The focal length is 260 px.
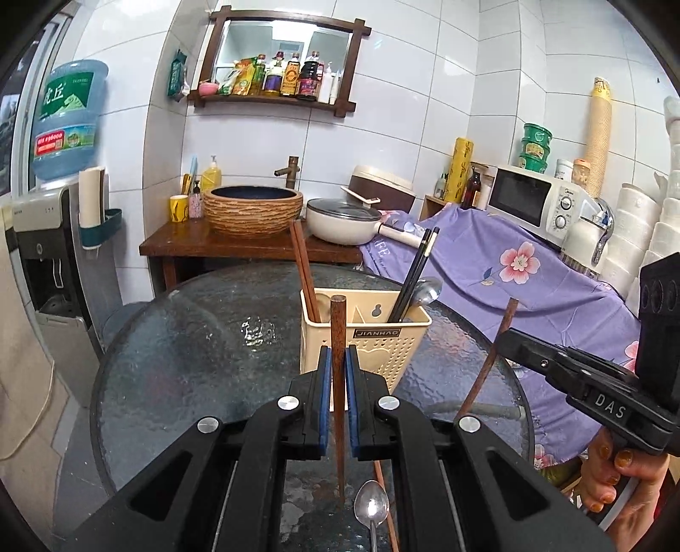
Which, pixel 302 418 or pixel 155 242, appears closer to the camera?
pixel 302 418

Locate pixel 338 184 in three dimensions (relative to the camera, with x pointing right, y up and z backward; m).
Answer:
(-0.007, 0.499, -1.222)

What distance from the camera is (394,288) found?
70.4cm

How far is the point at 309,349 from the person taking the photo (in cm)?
26.4

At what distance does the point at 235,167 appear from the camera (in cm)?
105.9

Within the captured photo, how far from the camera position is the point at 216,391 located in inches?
12.54

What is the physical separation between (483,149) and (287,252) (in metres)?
1.160

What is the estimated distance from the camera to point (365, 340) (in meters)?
0.270

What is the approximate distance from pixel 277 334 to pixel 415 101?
1317mm

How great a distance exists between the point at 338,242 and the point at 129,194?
0.790 m

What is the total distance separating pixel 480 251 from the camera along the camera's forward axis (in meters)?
0.916

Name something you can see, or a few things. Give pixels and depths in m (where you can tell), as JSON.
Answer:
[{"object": "spoon", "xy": [372, 508], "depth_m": 0.194}, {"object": "glass table", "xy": [191, 340]}, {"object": "wooden chopstick", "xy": [338, 382], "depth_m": 0.126}, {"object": "utensil holder", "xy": [366, 336], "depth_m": 0.267}]

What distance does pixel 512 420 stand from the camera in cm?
32.9

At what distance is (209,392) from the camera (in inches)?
12.32

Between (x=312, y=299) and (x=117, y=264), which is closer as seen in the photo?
(x=312, y=299)

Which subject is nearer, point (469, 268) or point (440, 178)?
point (469, 268)

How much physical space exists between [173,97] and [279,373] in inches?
40.19

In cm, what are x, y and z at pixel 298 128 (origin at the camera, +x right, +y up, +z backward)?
(-19.1, 73.0, -104.1)
